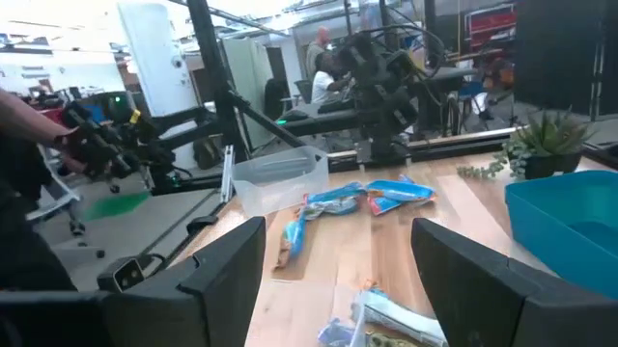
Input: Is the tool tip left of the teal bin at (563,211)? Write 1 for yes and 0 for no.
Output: 1
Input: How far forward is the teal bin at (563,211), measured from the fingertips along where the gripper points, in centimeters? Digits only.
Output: 25.6
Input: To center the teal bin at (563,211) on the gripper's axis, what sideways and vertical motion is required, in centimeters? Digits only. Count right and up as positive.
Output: (30.8, -12.4)
